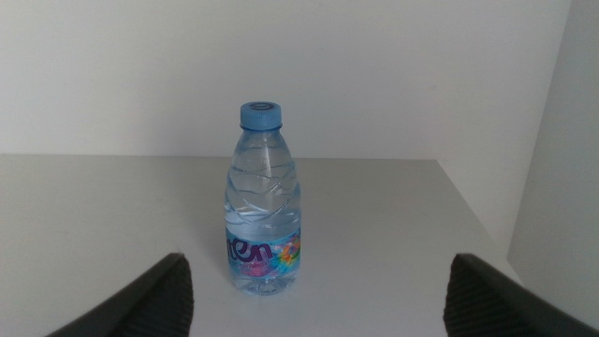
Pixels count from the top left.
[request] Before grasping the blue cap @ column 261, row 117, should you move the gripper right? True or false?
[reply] False.
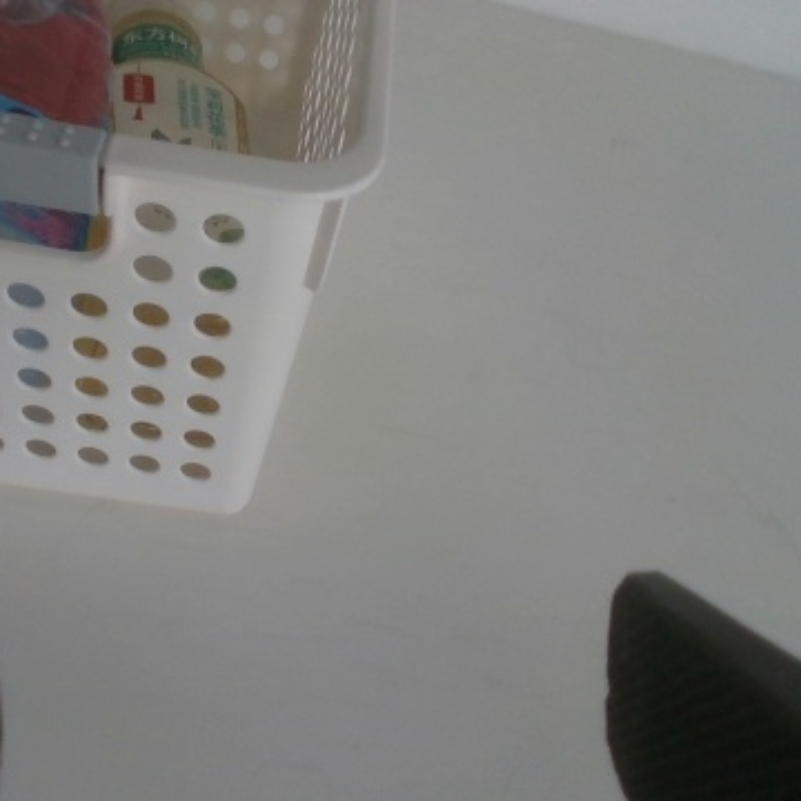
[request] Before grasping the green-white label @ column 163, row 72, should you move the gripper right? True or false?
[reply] False.
